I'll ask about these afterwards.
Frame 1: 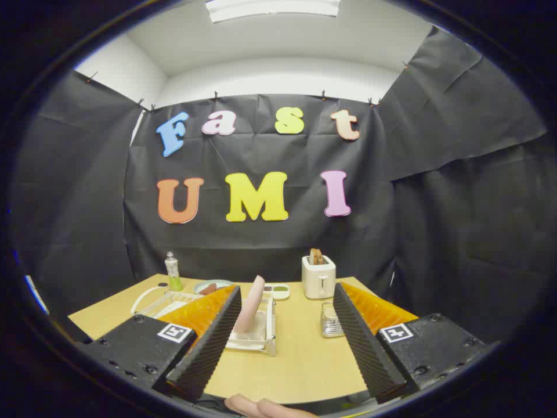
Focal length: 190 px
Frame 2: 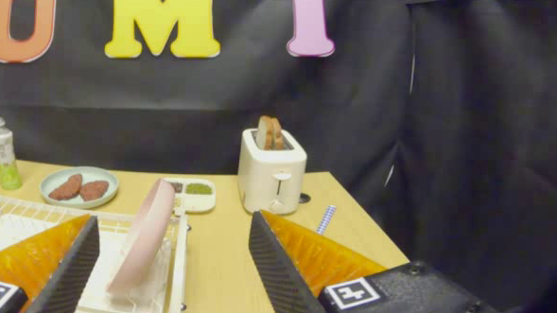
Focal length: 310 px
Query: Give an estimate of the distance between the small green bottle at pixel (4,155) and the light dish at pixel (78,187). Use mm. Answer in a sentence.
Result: The real-world distance between the small green bottle at pixel (4,155) and the light dish at pixel (78,187) is approximately 210 millimetres.
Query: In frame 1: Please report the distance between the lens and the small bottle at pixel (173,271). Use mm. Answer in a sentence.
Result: The distance between the lens and the small bottle at pixel (173,271) is 696 millimetres.
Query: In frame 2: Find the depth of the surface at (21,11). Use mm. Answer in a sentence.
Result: From where the picture was taken, the surface at (21,11) is about 546 millimetres away.
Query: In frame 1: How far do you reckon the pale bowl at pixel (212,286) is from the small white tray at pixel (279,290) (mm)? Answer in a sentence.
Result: The small white tray at pixel (279,290) lies at a distance from the pale bowl at pixel (212,286) of about 308 millimetres.
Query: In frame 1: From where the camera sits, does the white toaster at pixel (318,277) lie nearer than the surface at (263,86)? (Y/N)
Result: Y
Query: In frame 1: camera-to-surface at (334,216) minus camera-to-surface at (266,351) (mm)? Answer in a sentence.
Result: The surface at (334,216) is farther from the camera than the surface at (266,351) by 715 millimetres.
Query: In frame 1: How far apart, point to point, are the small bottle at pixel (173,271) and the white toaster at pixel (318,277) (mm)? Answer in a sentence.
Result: The distance from the small bottle at pixel (173,271) to the white toaster at pixel (318,277) is 632 millimetres.
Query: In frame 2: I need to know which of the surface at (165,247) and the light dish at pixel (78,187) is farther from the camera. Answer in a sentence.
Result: Looking at the surface at (165,247) and the light dish at pixel (78,187), the one further back is the light dish at pixel (78,187).
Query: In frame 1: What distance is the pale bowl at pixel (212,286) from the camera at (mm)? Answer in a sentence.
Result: The distance between the lens and the pale bowl at pixel (212,286) is 752 millimetres.
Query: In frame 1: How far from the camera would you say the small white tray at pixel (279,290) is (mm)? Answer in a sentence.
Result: The distance from the camera to the small white tray at pixel (279,290) is 760 millimetres.
